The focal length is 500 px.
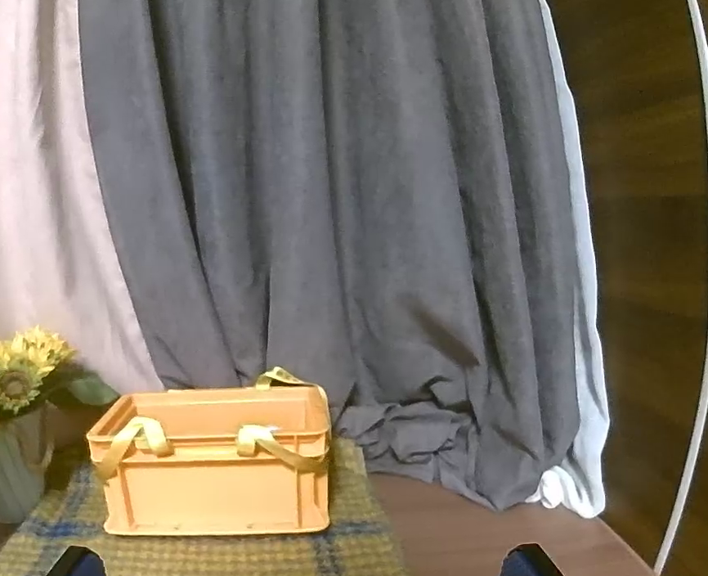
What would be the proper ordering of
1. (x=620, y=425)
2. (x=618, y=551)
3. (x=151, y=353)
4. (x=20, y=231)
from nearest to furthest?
1. (x=618, y=551)
2. (x=620, y=425)
3. (x=20, y=231)
4. (x=151, y=353)

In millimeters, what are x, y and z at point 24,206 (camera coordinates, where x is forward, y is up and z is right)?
(643, 151, -487)

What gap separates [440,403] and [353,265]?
255mm

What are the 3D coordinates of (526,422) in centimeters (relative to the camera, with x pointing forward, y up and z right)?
(61.6, -16.6, 22.8)

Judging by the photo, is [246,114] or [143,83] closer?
[143,83]

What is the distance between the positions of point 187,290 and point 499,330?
1.407ft

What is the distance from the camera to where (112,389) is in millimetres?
697

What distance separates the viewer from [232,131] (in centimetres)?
67.8

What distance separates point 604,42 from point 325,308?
1.847 ft

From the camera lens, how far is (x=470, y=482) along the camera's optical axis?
2.270 feet

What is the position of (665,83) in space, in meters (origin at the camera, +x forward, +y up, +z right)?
(0.481, 0.262, 0.365)

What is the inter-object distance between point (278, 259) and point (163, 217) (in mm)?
172

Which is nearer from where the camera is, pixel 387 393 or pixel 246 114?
pixel 246 114

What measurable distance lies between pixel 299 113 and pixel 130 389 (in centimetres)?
49.2

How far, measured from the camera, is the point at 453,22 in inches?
24.25

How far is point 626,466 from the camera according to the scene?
1.838ft

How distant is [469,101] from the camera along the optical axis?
62.3 cm

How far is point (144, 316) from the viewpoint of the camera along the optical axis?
2.431 ft

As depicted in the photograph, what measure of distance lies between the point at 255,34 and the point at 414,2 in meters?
0.229

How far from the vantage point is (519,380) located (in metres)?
0.614

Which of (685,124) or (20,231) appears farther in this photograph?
(20,231)

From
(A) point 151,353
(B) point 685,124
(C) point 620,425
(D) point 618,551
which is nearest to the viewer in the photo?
(B) point 685,124

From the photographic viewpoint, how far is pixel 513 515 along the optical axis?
24.48 inches
